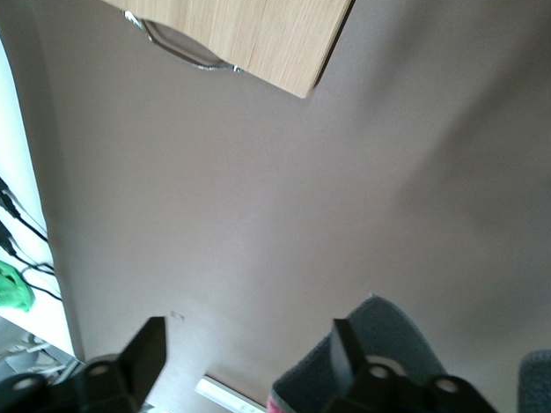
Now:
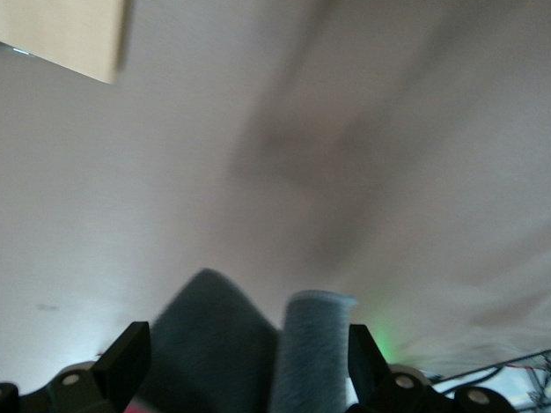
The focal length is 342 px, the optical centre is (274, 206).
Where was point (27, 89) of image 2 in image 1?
[225, 104]
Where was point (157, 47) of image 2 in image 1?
[357, 65]
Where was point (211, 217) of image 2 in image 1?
[363, 252]
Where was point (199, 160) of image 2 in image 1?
[368, 186]
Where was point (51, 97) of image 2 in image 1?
[243, 112]
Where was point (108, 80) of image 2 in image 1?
[304, 95]
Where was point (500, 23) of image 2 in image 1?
out of view
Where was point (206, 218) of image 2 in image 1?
[357, 252]
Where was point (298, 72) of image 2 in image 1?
[516, 93]
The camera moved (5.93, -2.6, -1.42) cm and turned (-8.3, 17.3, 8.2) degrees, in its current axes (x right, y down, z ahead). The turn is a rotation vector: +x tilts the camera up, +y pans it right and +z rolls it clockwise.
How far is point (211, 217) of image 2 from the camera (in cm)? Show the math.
Match in image 1: (363, 252)
Lens distortion: small
With the camera's turn undone = (363, 252) rotated by (8.3, -17.3, -8.2) degrees = (260, 196)
Parallax in x = 260 - 211 = 49 px
Pixels from centre = 260 - 274 = -14 px
Depth = (focal length × move right - pixels from centre × move ahead) / parallax = (342 × 5.93 - (-14) × (-1.42)) / 49 = (2028.06 - 19.88) / 49 = 2008.18 / 49 = 41.0 cm
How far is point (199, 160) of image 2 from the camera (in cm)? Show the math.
Match in image 1: (368, 186)
Lens distortion: small
With the camera's turn undone = (368, 186) rotated by (8.3, -17.3, -8.2) degrees = (256, 131)
Parallax in x = 256 - 199 = 57 px
Pixels from centre = 256 - 274 = -18 px
Depth = (focal length × move right - pixels from centre × move ahead) / parallax = (342 × 5.93 - (-18) × (-1.42)) / 57 = (2028.06 - 25.56) / 57 = 2002.5 / 57 = 35.1 cm
